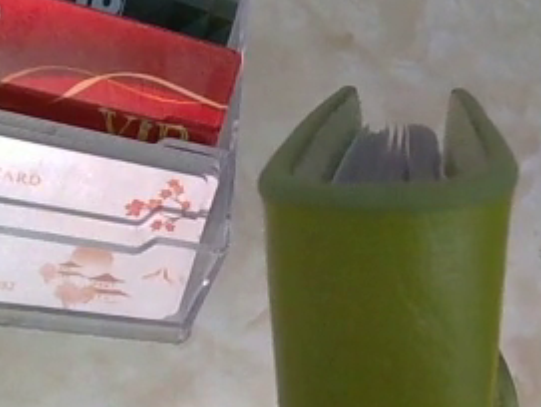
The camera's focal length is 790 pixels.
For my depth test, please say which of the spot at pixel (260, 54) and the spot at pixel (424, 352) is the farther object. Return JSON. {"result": "spot at pixel (260, 54)"}
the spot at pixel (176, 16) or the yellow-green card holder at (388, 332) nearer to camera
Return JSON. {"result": "yellow-green card holder at (388, 332)"}
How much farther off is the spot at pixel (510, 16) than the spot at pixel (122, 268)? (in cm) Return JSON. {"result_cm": 19.2}
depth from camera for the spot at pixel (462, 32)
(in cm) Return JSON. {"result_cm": 43.1}
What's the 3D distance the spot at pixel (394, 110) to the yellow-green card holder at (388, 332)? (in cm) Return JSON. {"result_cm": 33.9}
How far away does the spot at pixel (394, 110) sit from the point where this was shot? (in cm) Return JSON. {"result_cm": 38.4}
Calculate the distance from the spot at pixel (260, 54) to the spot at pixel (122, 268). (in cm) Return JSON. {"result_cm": 13.8}
